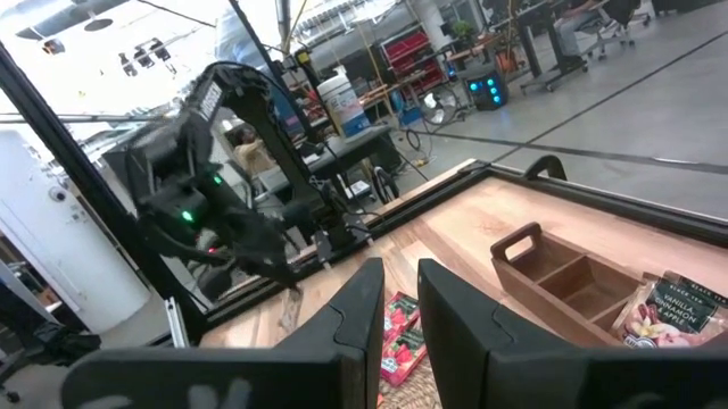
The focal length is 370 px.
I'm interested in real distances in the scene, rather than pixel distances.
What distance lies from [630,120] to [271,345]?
3099mm

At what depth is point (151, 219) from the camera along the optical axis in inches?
16.23

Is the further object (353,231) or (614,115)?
(614,115)

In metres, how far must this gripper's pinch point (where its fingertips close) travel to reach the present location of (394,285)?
0.52

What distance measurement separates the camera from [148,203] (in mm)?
407

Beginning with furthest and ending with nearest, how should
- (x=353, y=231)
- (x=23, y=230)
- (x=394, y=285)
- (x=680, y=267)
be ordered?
(x=23, y=230) → (x=353, y=231) → (x=394, y=285) → (x=680, y=267)

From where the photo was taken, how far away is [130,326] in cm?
337.1

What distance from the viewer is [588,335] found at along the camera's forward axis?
31.9 cm

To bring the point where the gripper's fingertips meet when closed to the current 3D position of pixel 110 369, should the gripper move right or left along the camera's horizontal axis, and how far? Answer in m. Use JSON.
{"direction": "left", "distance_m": 0.036}

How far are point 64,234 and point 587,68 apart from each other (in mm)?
5829

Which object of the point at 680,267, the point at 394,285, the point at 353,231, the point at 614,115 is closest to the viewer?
the point at 680,267

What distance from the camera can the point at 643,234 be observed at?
0.45 meters

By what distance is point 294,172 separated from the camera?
2.422 ft

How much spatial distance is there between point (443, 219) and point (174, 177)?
0.49 m

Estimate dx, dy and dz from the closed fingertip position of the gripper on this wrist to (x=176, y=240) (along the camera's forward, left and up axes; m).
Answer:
(0.317, 0.229, -0.022)

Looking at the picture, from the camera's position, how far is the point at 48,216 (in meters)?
3.37

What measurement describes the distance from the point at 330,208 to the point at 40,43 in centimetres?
443.4

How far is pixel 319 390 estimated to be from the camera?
0.120 ft

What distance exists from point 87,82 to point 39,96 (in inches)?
158.20

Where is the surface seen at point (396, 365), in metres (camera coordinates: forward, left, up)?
(0.430, -0.036, -0.186)

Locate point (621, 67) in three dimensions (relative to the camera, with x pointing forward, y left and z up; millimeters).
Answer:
(3833, -2678, 1444)

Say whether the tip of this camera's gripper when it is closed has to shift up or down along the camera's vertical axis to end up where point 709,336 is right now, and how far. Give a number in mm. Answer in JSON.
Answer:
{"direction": "down", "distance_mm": 73}

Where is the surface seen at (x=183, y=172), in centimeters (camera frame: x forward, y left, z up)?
(45.5, 22.4, 4.1)

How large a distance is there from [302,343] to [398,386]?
392 millimetres

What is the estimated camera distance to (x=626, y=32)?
13.792 feet

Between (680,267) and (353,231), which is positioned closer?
(680,267)
